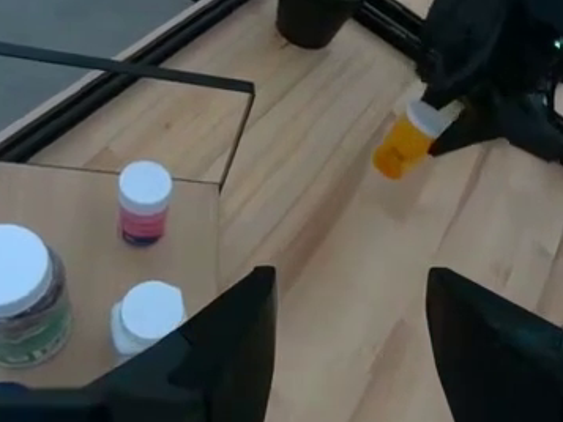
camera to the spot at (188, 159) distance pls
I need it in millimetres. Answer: Maybe 549 mm.
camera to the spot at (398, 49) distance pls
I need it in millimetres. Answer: Maybe 749 mm.
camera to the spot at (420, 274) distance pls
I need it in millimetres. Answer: Maybe 559 mm.
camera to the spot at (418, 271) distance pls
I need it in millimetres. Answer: Maybe 559 mm.
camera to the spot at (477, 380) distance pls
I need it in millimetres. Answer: Maybe 81 mm.
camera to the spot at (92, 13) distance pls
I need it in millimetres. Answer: Maybe 1776 mm.
